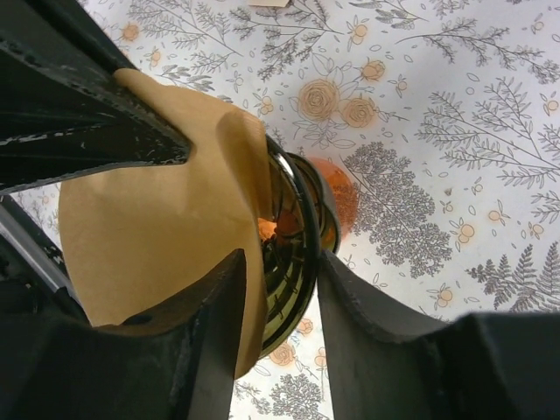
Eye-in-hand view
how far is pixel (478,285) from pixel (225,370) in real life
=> Best guess: 27.2 cm.
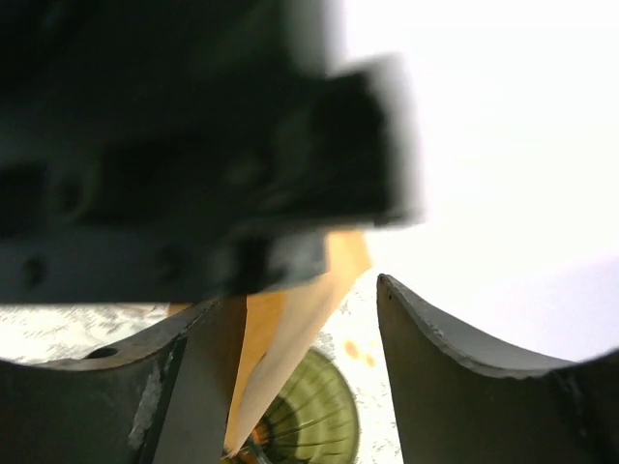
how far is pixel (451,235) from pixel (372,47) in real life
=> Best guess: 34.3 cm.
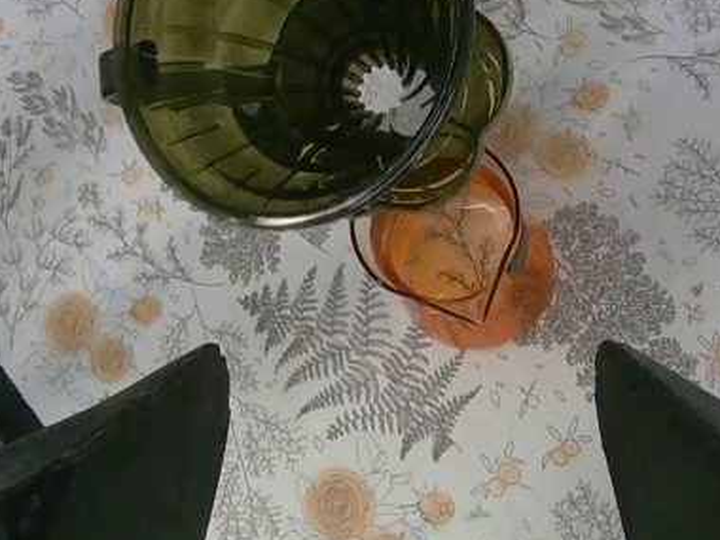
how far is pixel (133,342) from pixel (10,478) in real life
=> Best guess: 41.4 cm.
